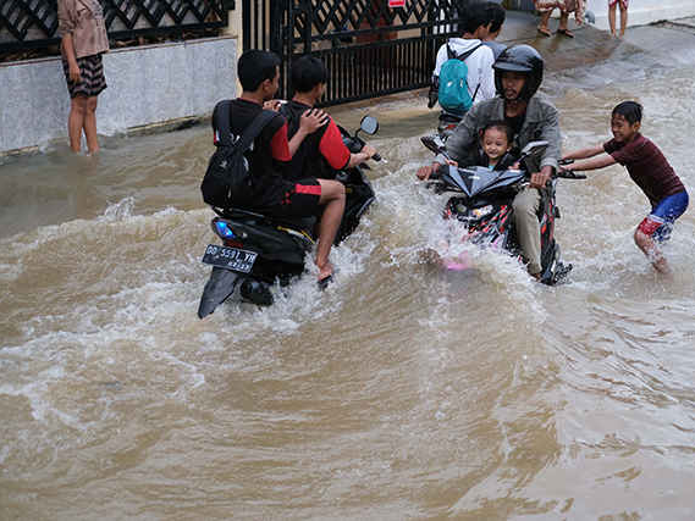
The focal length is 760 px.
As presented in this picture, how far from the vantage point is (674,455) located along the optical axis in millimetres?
3483

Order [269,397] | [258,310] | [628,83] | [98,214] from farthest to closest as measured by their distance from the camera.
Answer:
[628,83], [98,214], [258,310], [269,397]

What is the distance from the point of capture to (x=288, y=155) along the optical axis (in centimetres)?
446

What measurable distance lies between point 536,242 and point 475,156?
0.86 metres

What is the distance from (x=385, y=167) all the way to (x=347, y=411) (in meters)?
4.61

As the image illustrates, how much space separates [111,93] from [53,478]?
5.75 m

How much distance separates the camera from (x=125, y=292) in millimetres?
4919

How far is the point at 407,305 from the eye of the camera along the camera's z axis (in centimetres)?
489

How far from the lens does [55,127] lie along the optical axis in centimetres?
778

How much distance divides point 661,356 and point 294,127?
2567 mm

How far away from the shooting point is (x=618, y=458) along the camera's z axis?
3431mm

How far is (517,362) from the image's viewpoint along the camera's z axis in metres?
4.17

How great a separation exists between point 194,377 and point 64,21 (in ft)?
15.1

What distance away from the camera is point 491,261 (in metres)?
4.64

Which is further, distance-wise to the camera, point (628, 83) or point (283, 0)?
point (628, 83)

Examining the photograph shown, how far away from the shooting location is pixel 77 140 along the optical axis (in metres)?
7.49

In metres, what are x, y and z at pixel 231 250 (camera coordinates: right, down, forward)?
(-0.67, -0.06, 4.39)

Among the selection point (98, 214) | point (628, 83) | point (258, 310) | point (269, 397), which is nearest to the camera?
point (269, 397)

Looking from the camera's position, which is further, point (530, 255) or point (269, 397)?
point (530, 255)

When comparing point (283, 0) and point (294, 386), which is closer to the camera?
point (294, 386)

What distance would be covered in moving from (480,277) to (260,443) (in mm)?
1891

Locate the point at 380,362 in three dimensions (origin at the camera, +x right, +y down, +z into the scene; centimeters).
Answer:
(18, 57, 422)

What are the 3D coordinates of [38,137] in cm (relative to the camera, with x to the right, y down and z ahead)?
(-309, -123, 767)
